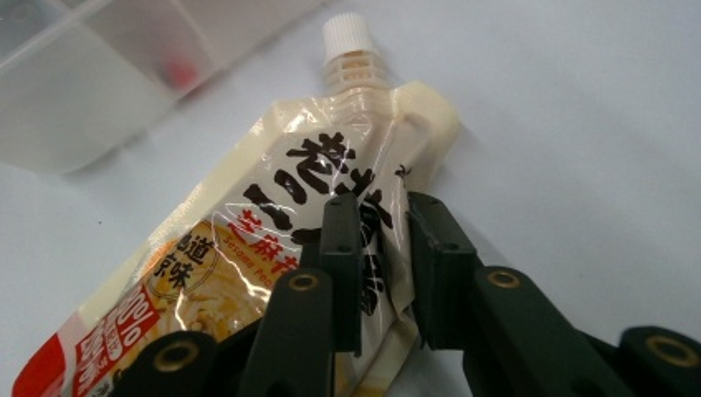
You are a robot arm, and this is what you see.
distance from the point at (440,167) to the cream sauce pouch at (273,224) is roughly 2.2 inches
From the point at (354,33) to the white screw cap at (346,32) it is 0.1 inches.
The camera sees the white screw cap at (346,32) at a depth of 4.8 inches.
The z-distance from the camera to the cream sauce pouch at (273,224) is 4.0 inches.
The point at (440,167) has a depth from the camera of 4.6 inches.
Relative to the camera, the point at (610,42) sits at a depth of 4.9 inches.
Measured in 3D, the distance from the point at (228,277) to the point at (286,40) is 3.9 inches.
The point at (121,111) lies at roughly 5.0 inches from the camera.
